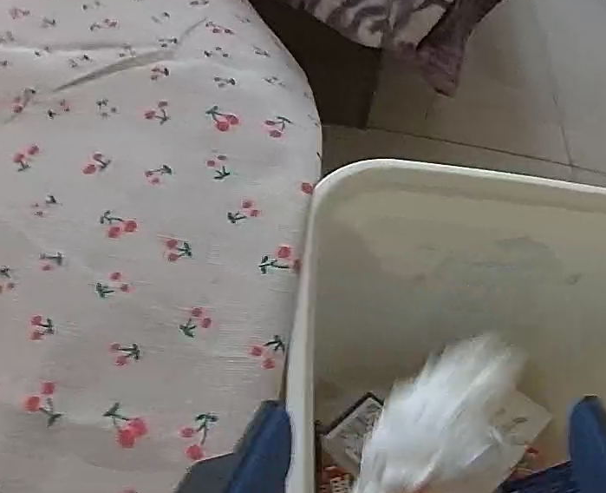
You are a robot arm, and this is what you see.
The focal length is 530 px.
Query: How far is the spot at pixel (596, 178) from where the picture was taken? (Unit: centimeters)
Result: Looks like 63.6 cm.
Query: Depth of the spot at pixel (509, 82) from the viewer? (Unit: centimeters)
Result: Depth: 73.4 cm.
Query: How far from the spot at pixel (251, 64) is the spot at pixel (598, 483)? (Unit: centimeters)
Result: approx 27.8 cm
